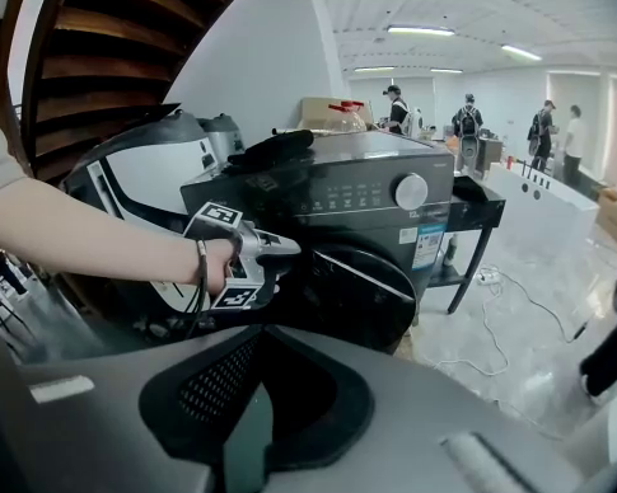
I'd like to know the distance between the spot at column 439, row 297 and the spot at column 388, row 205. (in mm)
I get 1127 millimeters.

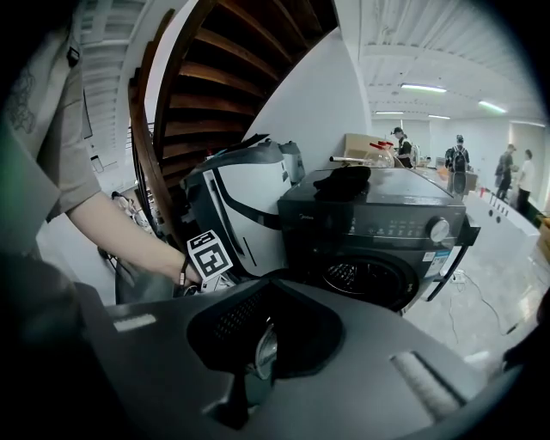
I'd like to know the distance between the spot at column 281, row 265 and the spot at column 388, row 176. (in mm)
I get 775 millimeters.

